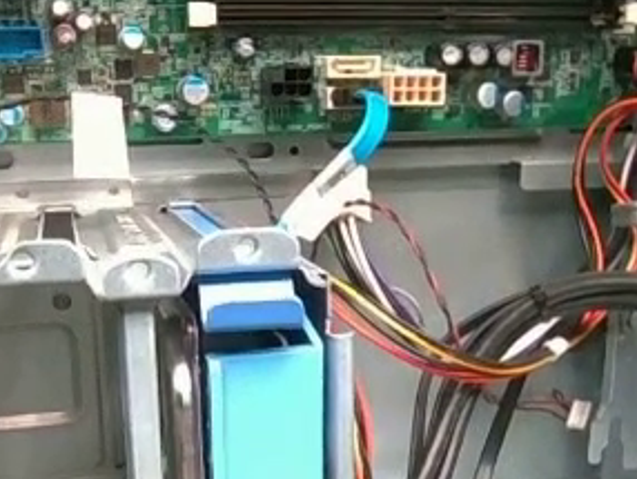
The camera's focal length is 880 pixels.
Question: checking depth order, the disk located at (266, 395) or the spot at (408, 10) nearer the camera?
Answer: Going with the disk located at (266, 395).

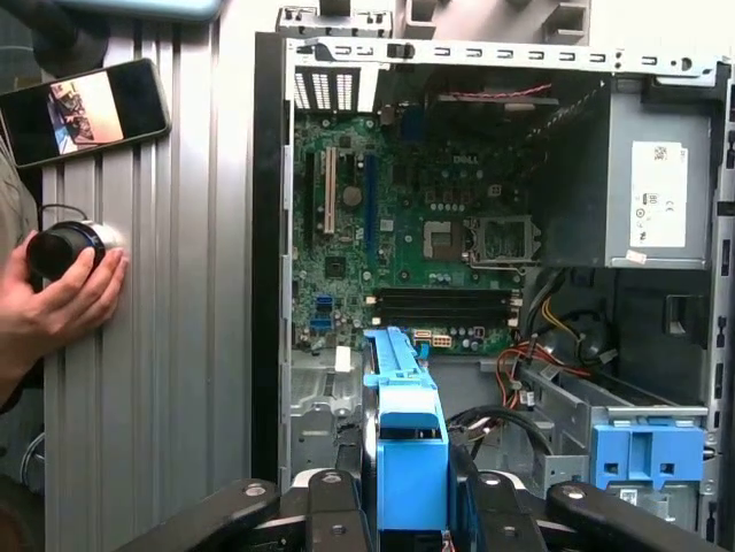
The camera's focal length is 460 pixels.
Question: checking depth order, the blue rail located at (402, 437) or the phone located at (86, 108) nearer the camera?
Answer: Going with the blue rail.

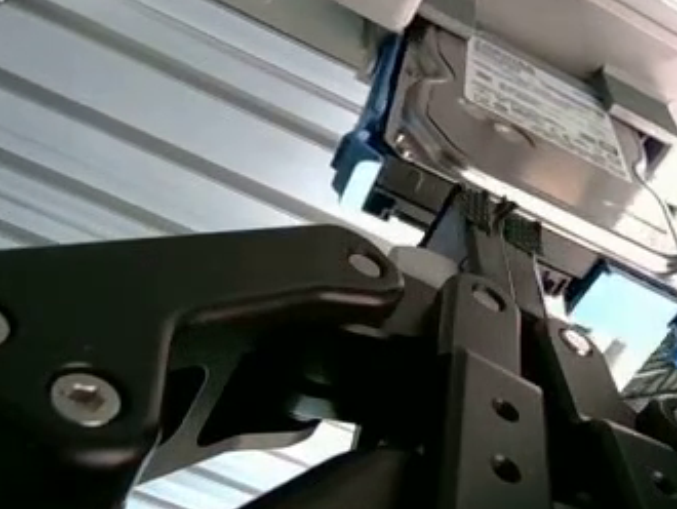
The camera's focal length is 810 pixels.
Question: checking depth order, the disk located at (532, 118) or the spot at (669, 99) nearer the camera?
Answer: Going with the disk located at (532, 118).

